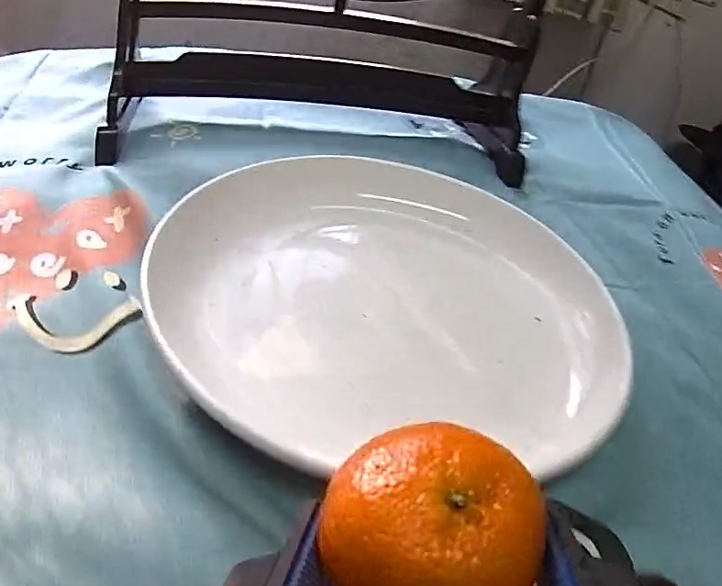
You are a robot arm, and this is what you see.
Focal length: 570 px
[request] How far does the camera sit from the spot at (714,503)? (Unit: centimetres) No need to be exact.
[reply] 24 cm
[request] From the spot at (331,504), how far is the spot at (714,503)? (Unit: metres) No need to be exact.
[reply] 0.25 m
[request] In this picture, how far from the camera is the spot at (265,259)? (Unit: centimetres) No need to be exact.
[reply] 32 cm
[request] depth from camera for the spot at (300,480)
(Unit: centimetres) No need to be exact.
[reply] 22 cm
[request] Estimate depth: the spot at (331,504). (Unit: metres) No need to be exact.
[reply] 0.10 m
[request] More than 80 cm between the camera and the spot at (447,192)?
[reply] no
